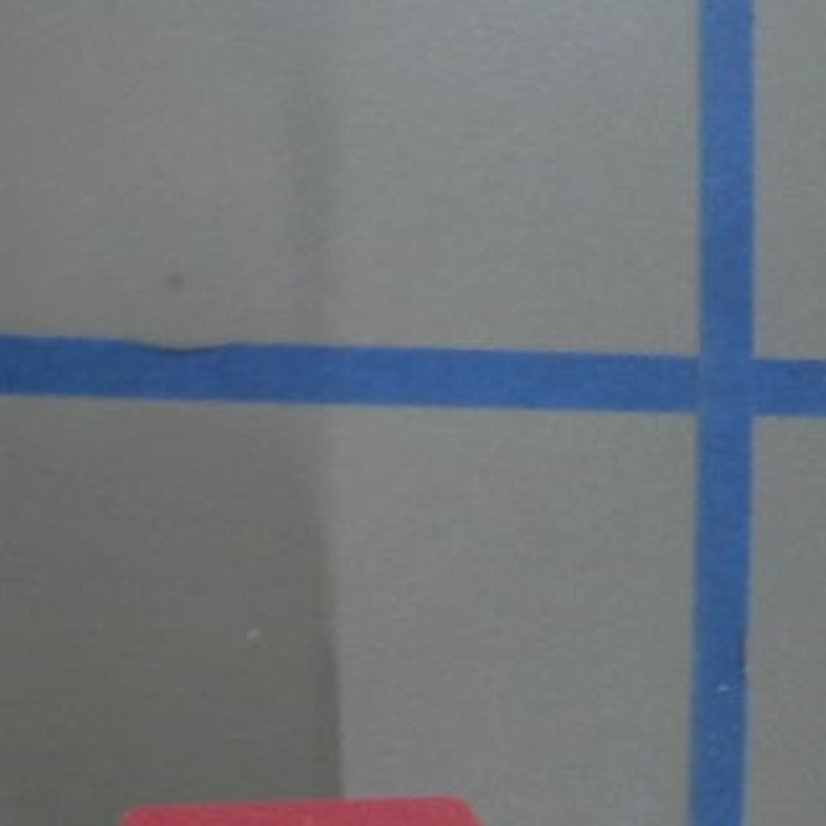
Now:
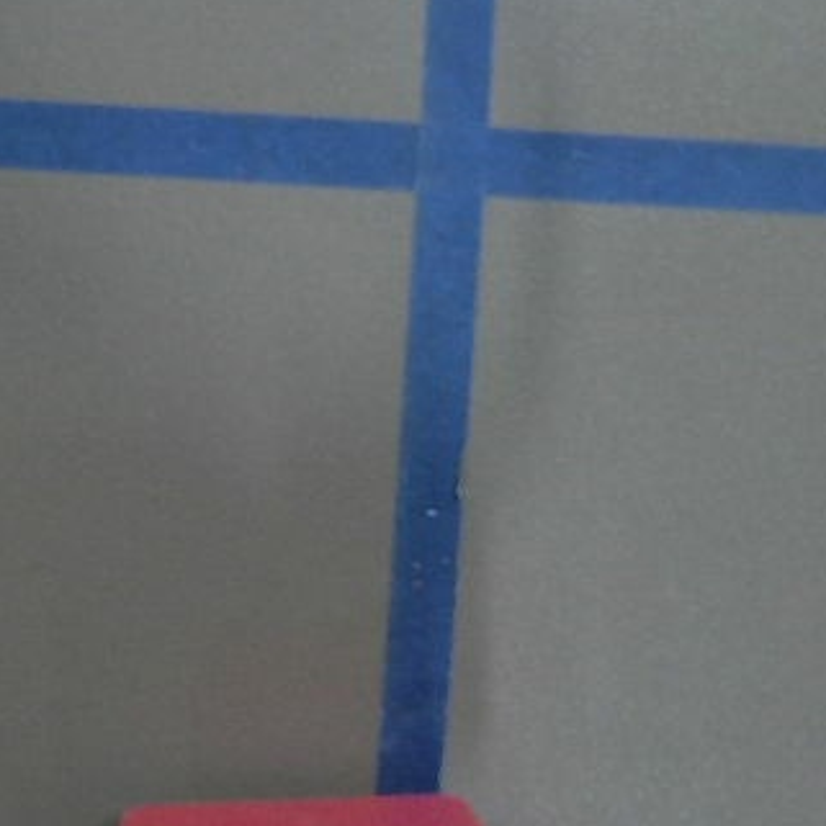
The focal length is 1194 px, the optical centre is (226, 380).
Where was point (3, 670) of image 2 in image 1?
out of view
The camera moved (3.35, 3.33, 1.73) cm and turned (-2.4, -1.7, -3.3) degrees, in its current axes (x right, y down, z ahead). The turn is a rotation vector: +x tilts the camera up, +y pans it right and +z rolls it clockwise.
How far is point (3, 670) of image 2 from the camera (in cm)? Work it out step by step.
Match in image 1: out of view, so can't triangulate
Depth: about 18.0 cm
